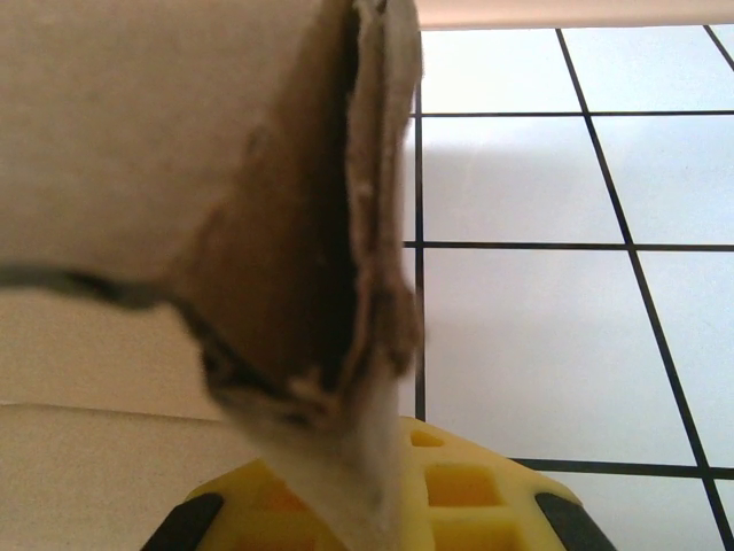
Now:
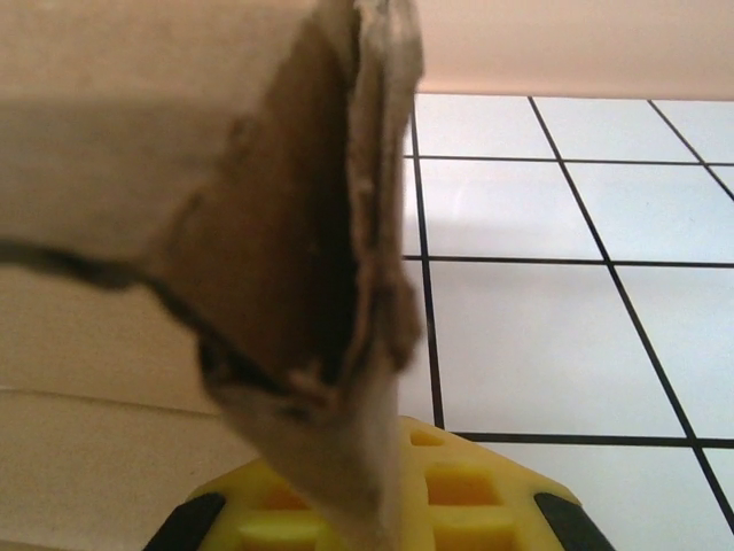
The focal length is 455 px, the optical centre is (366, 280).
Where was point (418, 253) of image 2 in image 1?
[414, 238]
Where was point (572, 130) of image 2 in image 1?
[605, 72]
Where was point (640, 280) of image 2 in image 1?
[665, 269]
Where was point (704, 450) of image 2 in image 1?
[716, 481]
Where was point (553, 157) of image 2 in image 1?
[578, 110]
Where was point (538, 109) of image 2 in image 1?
[566, 45]
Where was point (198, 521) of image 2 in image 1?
on the gripper
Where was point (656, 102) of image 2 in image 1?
[714, 28]
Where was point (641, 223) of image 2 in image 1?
[675, 194]
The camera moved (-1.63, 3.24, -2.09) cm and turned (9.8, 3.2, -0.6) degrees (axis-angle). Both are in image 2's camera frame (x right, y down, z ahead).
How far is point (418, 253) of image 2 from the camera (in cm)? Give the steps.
In image 1: (414, 238)
Lens distortion: small
Without the rotation = (414, 238) rotated by (-9.8, -3.2, 0.6) degrees = (388, 316)
Parallax in y = 316 - 253 = 63 px
Pixels from centre = 316 - 280 = 36 px
Depth = (focal length * move down - pixels from centre * move ahead) / parallax = (455 * 3.24 - 36 * (-2.09)) / 63 = (1474.2 - (-75.24)) / 63 = 1549.44 / 63 = 24.6 cm
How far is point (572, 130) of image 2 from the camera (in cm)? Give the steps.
In image 1: (605, 72)
Lens distortion: small
Without the rotation = (605, 72) rotated by (-9.8, -3.2, 0.6) degrees = (562, 166)
Parallax in y = 166 - 130 = 36 px
Pixels from centre = 166 - 280 = -114 px
Depth = (focal length * move down - pixels from centre * move ahead) / parallax = (455 * 3.24 - (-114) * (-2.09)) / 36 = (1474.2 - 238.26) / 36 = 1235.94 / 36 = 34.3 cm
